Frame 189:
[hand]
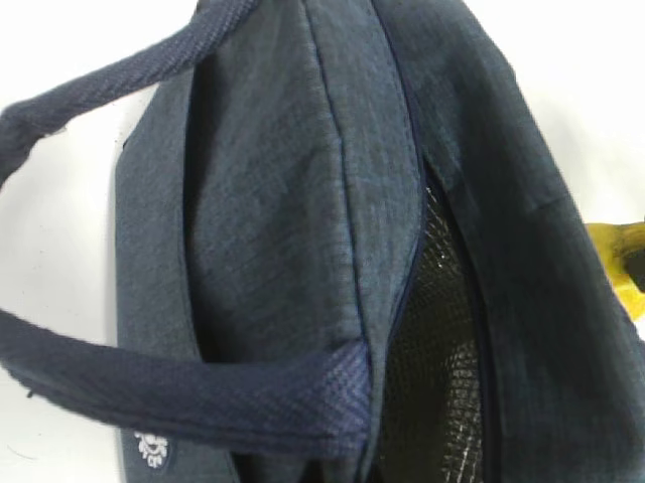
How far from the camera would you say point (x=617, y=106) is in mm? Roughly 441 mm from the viewpoint.
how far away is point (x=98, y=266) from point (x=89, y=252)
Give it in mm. ~9 mm
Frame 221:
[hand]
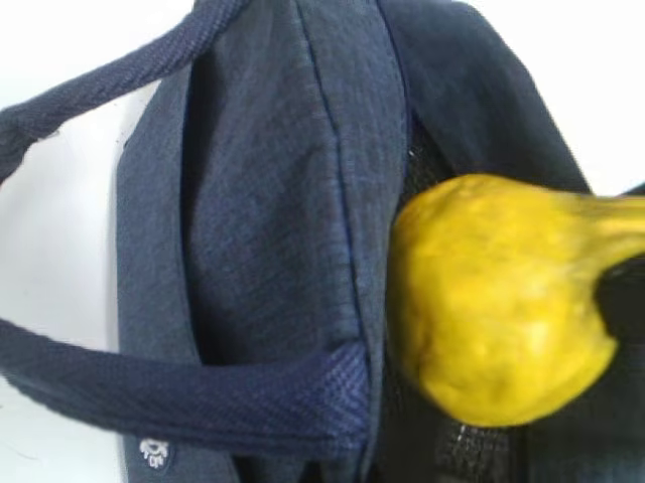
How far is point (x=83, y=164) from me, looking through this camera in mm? 277 mm, roughly.
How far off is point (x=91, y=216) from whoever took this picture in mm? It's roughly 273 mm from the lens.
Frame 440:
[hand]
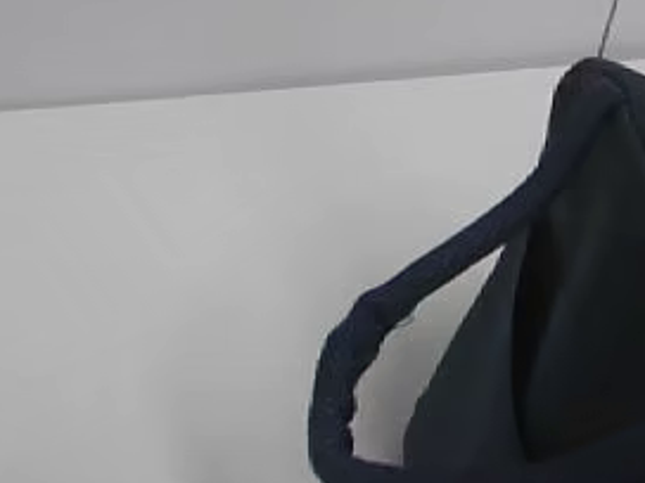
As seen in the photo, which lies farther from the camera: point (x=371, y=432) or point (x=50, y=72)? It's point (x=50, y=72).
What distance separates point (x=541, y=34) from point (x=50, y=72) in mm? ~251 mm
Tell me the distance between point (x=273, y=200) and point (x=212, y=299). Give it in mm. Around 63 mm.
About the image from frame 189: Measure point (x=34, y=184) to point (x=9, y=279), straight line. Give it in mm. It comes to 53 mm.
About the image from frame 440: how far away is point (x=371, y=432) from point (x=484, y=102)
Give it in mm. Estimated: 210 mm.
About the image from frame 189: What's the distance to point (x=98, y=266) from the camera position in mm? 277 mm.
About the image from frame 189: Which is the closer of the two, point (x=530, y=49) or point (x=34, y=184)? Going with point (x=34, y=184).
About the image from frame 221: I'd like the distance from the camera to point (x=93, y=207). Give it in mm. Estimated at 274 mm.
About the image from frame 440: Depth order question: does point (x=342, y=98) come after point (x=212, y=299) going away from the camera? yes
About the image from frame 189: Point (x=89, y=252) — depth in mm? Around 277 mm.
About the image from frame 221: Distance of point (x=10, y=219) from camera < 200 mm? no
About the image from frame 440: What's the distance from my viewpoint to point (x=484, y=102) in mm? Maybe 561 mm.
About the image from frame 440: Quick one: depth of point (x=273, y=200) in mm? Its depth is about 494 mm.
